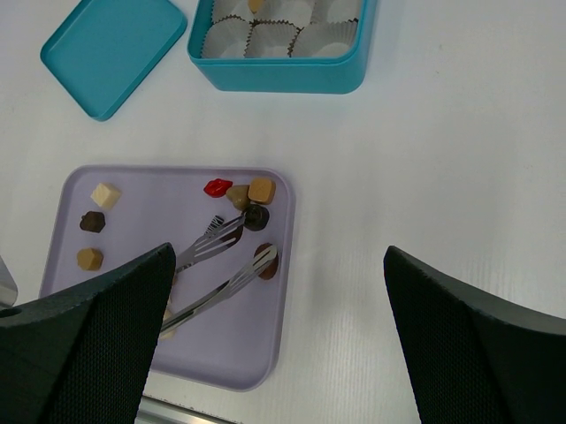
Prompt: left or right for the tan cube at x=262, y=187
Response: Left.

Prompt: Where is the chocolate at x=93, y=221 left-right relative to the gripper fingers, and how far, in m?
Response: 0.22m left.

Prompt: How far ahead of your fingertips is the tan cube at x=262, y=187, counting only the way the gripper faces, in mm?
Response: 165mm.

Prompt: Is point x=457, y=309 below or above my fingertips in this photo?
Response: Below.

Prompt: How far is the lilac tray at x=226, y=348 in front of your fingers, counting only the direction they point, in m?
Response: 0.03m.

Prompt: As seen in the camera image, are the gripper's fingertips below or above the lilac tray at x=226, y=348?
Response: Above.

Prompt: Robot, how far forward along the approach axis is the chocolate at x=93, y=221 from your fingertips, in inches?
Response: 7in.

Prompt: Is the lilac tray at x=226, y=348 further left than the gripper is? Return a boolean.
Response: True

